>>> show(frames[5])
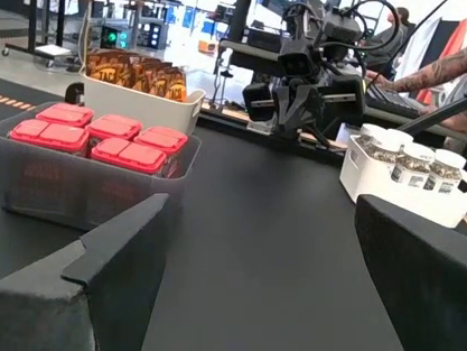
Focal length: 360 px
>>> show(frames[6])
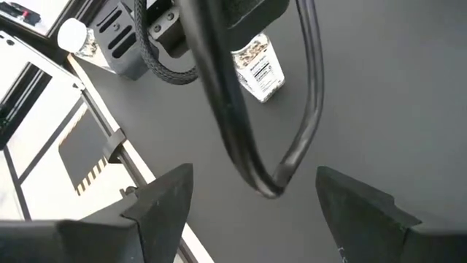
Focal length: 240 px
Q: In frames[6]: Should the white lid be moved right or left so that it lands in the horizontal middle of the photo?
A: Right.
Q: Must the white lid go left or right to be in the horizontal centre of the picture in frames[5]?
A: Left.
